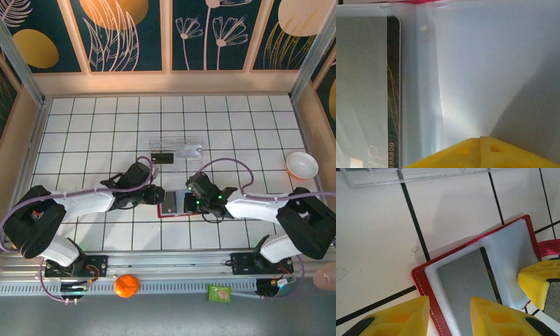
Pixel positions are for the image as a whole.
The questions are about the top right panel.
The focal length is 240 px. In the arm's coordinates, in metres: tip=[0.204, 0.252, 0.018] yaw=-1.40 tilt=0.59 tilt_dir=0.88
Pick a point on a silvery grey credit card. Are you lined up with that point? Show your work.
Silvery grey credit card: at (348, 97)
Going straight down, the gripper lands at: (487, 143)
Error right in the picture ≈ -0.069 m
Error up in the picture ≈ 0.018 m
Picture right, in the arm's axes = (cos(yaw), sin(yaw)) = (cos(-1.40), sin(-1.40)) = (0.170, -0.985)
Picture up, in the arm's axes = (-sin(yaw), cos(yaw)) = (0.985, 0.170)
Move = error right × picture right + error up × picture up = -0.069 × (0.170, -0.985) + 0.018 × (0.985, 0.170) = (0.006, 0.071) m
New position = tip + move = (0.204, 0.252) + (0.006, 0.071) = (0.210, 0.323) m
Distance to move = √(0.006² + 0.071²) = 0.071 m
Lined up (within 0.02 m)? 0.071 ≥ 0.02, so no
